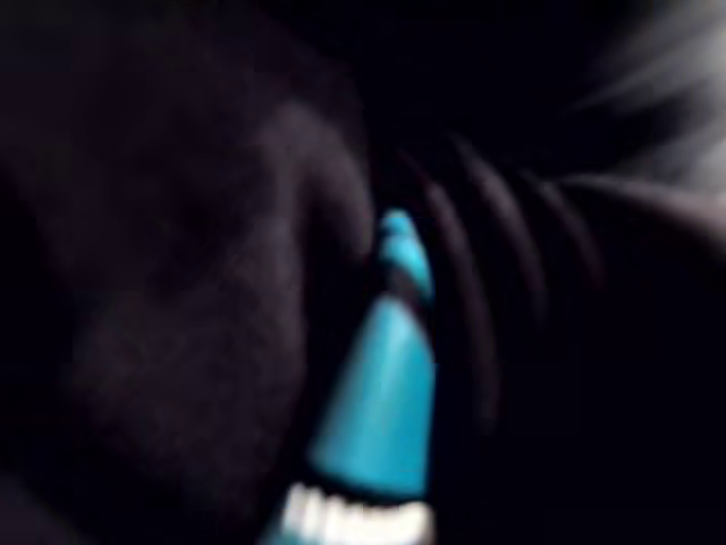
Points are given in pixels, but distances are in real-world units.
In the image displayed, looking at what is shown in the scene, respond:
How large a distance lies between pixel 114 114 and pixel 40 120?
0.045 feet

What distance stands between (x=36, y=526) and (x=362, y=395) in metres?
0.046

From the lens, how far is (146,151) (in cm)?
8.1

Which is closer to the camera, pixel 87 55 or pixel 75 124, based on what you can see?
pixel 87 55

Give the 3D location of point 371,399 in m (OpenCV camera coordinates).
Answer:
(0.000, 0.015, 0.046)

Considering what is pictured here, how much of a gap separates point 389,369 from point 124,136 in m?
0.082

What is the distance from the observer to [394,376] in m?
0.048

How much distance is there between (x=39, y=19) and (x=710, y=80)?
0.158 meters

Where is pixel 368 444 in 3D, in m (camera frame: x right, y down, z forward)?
(-0.001, 0.020, 0.043)

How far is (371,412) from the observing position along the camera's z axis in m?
0.045

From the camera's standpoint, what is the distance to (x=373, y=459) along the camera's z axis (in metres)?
0.043

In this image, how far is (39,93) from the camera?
0.235 feet

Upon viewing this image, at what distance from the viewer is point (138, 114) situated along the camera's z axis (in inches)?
3.18

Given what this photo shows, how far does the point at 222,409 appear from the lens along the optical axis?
42 millimetres

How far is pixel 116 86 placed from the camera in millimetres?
69

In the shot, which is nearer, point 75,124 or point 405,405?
point 405,405

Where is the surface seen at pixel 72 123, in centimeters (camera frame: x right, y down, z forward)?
(-6.7, -3.5, 7.6)

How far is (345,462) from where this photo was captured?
4.3 cm

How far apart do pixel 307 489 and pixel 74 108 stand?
0.308ft
